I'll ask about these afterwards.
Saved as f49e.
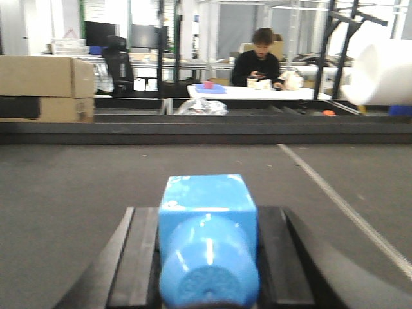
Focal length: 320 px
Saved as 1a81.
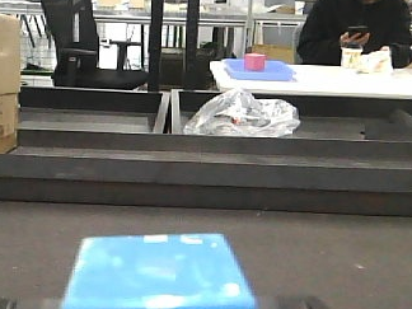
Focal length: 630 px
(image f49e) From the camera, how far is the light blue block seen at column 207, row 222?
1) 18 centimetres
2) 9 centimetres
2
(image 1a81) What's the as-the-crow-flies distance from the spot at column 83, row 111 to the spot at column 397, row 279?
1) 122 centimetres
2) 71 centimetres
1
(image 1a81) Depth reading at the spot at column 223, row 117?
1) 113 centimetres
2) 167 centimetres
2
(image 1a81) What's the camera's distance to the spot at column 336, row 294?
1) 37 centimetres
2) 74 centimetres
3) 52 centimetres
2
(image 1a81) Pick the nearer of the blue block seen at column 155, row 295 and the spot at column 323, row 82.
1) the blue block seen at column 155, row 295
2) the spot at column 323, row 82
1
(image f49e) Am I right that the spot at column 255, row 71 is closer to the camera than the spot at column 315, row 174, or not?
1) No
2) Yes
1
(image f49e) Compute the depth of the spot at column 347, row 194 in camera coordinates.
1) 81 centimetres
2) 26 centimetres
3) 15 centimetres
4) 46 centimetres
1
